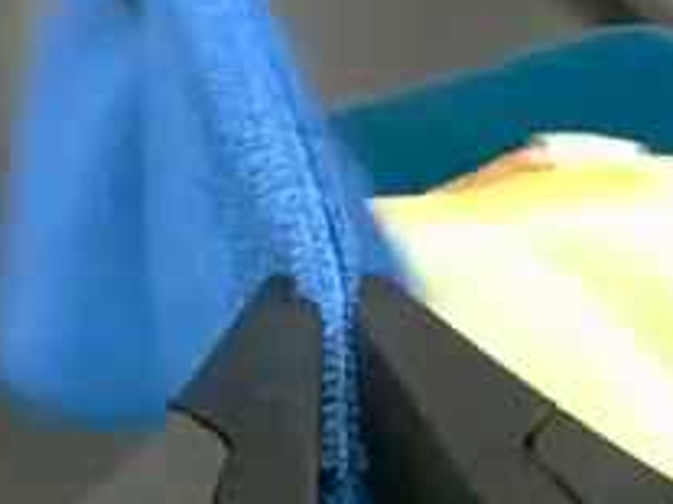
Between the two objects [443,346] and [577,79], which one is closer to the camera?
[443,346]

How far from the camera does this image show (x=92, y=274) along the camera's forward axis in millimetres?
178

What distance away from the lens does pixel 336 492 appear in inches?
3.66

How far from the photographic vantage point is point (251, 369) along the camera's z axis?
0.274ft

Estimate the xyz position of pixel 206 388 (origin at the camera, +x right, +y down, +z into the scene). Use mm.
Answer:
(-10, 10, 80)

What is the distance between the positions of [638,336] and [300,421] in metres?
0.167

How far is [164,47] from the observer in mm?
144

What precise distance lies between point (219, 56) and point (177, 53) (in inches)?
0.55

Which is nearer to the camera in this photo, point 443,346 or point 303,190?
point 443,346

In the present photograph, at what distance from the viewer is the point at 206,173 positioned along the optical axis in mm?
130

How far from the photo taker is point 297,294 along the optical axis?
0.335 feet

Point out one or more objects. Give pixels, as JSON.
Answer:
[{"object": "towel", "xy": [157, 134]}]

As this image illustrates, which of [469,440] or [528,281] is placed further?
[528,281]

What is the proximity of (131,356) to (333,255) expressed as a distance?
0.080 metres

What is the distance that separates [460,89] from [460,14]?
158 mm

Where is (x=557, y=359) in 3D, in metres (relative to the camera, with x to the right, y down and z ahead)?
(0.044, 0.021, 0.225)

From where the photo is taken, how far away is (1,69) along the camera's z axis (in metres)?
0.465

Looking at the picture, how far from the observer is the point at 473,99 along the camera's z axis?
0.336 meters
